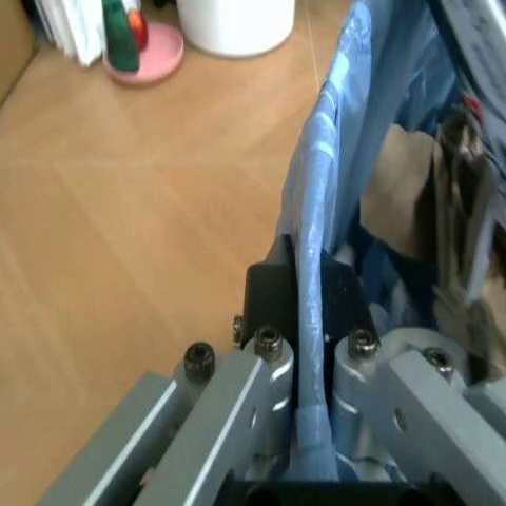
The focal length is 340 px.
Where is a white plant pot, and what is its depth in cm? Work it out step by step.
Position in the image: (235, 28)
Endpoints: (181, 28), (292, 28)
Size in the image = 292 − 181 = 111 px
Real size ≈ 29.9 cm
Distance from the camera = focal length × real size / size in the image = 340 × 29.9 / 111 = 91.6 cm
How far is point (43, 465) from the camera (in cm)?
43.4
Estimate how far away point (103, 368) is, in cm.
49.6
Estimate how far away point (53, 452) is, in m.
0.442
